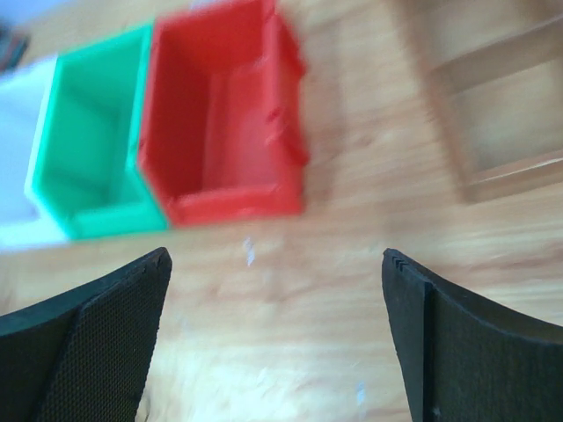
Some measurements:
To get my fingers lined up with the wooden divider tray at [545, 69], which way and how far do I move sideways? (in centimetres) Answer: right by 18.8
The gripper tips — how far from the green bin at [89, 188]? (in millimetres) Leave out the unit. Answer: 310
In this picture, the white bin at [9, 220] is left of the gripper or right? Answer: left
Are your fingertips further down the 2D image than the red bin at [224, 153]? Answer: yes
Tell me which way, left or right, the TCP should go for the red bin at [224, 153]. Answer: left
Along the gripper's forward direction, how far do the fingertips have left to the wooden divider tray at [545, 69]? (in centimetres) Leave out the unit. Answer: 17.0
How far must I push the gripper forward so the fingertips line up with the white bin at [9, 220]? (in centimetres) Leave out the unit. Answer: 17.9
